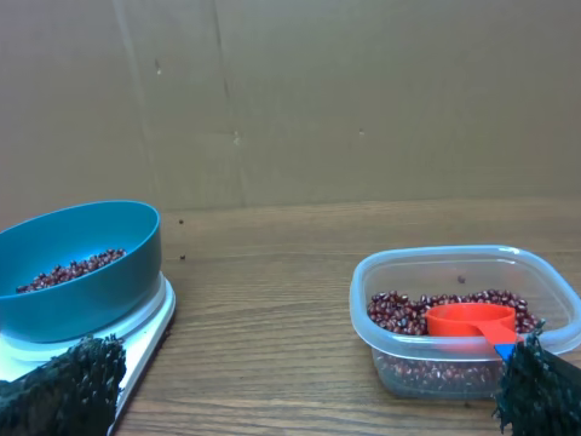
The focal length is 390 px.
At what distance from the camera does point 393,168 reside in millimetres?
594

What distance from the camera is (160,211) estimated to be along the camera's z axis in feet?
2.214

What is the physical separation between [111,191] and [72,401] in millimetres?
654

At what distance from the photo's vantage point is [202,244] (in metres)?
0.552

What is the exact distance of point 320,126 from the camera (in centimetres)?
58.3

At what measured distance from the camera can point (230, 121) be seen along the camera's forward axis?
0.599 metres

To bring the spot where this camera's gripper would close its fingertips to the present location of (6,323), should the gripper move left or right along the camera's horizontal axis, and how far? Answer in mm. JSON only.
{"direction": "left", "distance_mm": 221}

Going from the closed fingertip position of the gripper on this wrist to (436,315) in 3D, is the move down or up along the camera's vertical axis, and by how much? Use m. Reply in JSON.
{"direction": "down", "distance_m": 0.041}

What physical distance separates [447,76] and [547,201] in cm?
23.7

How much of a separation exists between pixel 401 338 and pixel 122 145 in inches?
21.66

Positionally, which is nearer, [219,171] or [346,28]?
[346,28]

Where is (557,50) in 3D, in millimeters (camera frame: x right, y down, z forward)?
(356, -224, 495)

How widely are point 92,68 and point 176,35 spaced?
14.0cm

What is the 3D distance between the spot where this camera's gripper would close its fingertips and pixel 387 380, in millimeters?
216

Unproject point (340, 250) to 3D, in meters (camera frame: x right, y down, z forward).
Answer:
(0.064, 0.041, 0.496)

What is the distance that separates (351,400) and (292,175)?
388mm

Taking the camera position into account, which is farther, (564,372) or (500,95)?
(500,95)

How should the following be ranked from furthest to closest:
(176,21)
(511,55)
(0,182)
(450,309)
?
(0,182)
(176,21)
(511,55)
(450,309)

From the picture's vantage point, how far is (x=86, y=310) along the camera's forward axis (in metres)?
0.319

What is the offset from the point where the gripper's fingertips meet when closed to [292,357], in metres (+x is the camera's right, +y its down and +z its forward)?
(-0.004, 0.087, 0.247)

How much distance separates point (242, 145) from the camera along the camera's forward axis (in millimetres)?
612

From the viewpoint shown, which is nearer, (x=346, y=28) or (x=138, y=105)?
(x=346, y=28)

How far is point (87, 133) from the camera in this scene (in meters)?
0.638

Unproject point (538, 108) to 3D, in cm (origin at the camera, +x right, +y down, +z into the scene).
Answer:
(35.0, -15.5, 52.8)

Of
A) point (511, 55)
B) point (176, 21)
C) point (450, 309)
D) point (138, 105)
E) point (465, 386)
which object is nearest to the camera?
point (465, 386)

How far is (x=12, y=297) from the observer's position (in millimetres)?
291

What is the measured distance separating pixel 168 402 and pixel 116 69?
481mm
